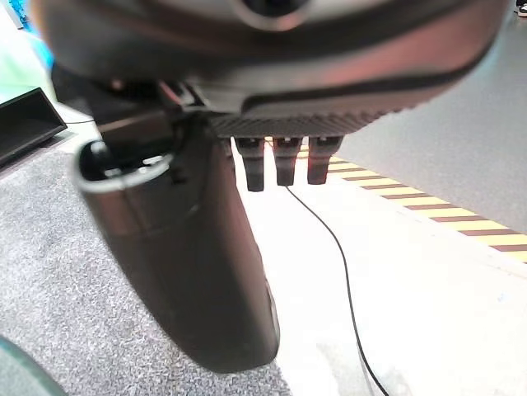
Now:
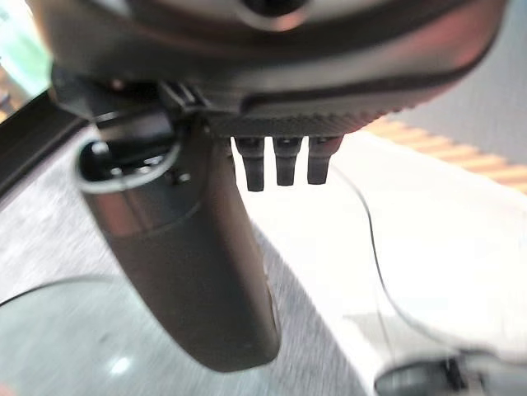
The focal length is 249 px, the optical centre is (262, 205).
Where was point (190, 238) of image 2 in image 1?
on the gripper
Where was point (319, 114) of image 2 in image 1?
on the gripper
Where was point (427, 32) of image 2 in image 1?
on the gripper
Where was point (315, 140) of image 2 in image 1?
on the gripper
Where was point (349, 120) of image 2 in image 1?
on the gripper
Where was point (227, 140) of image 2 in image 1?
on the gripper
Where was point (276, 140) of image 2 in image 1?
on the gripper
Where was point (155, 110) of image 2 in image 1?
on the gripper
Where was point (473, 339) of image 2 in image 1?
out of view
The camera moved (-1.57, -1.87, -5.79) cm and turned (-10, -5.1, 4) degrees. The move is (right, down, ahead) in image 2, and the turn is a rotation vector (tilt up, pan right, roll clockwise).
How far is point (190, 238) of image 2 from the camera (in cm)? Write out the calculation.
Same point in image 1: it moves with the camera, so can't triangulate
Depth ≈ 5.8 cm
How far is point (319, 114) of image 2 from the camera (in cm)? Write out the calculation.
Same point in image 1: it moves with the camera, so can't triangulate
Depth ≈ 6.0 cm
